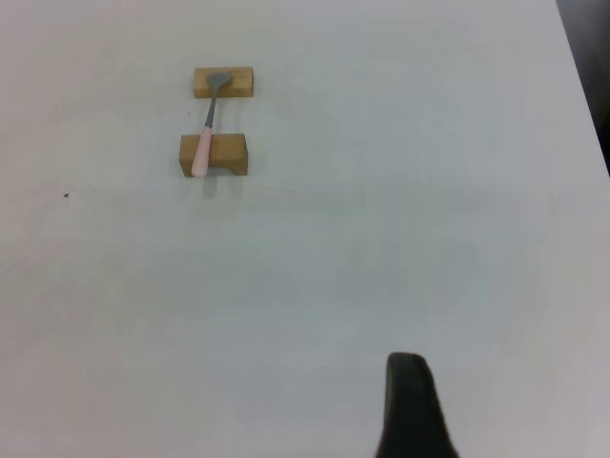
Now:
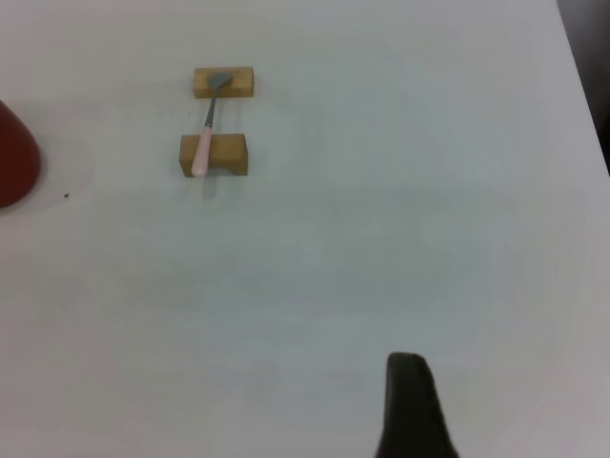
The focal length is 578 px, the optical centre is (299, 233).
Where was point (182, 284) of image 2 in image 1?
[182, 285]
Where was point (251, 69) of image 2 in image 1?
[251, 69]
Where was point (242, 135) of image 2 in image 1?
[242, 135]
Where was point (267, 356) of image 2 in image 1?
[267, 357]
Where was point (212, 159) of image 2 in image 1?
[212, 160]
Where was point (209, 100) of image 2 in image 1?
[209, 100]
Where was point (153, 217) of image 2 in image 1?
[153, 217]
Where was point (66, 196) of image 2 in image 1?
[65, 196]
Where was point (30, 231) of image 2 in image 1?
[30, 231]
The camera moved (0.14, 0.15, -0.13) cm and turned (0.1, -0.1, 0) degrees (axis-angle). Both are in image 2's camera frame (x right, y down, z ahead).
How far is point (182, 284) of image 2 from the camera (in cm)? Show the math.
Match in image 1: (182, 285)
Lens distortion: small
With the camera's turn undone = (182, 285) rotated by (-0.1, 0.1, 0) degrees = (183, 286)
Shift in y = 286 - 284 = 2 px, too small to triangulate
Estimated depth ≈ 51.2 cm
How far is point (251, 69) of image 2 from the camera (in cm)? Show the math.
Match in image 1: (251, 69)
Lens distortion: small
With the camera's turn undone = (251, 69) rotated by (-0.1, 0.1, 0) degrees = (252, 70)
Shift in x = 252 - 251 = 1 px, too small to triangulate
Estimated depth ≈ 61.4 cm
